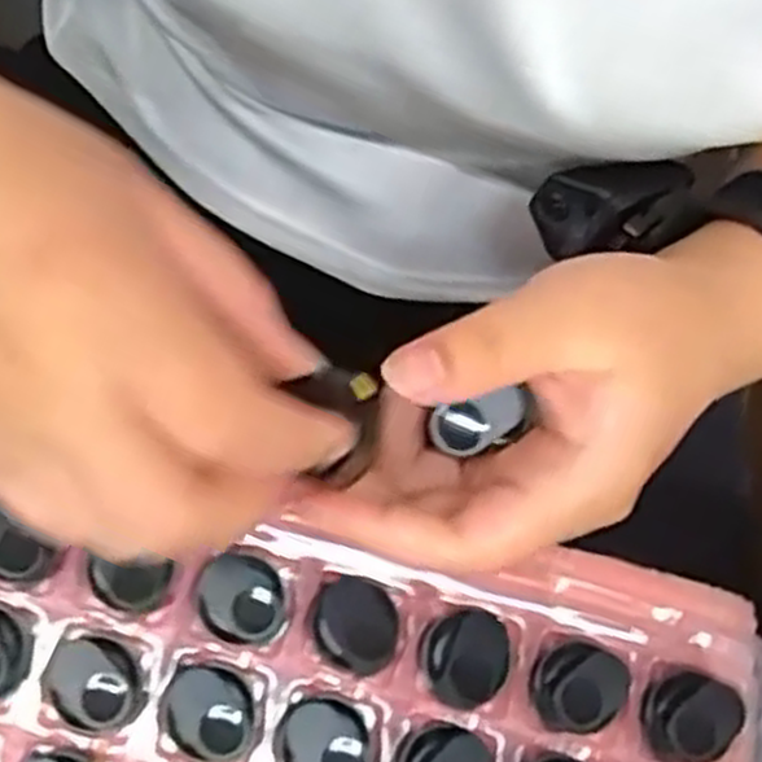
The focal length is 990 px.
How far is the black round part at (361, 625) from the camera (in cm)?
31.3
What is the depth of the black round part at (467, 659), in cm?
31.2
